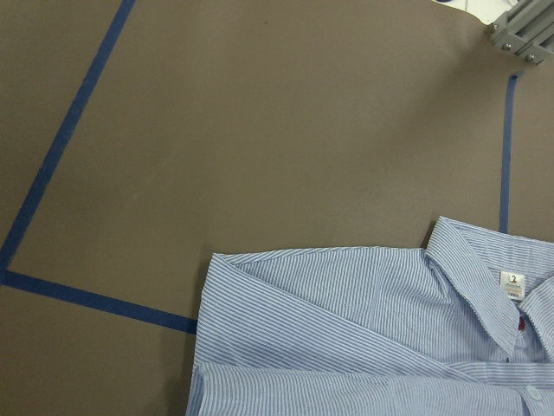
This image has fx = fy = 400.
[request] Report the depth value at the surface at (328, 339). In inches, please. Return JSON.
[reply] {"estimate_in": 12.1}
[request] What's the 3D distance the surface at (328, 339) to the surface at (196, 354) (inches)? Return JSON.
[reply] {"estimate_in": 3.9}
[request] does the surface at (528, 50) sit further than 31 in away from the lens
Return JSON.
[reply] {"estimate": false}
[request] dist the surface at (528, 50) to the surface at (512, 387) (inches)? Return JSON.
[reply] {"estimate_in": 14.0}
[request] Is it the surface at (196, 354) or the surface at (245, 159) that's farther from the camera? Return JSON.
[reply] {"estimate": "surface at (245, 159)"}
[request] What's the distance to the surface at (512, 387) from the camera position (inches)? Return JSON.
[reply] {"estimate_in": 13.2}
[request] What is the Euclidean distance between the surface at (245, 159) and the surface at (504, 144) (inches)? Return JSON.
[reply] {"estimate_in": 10.8}
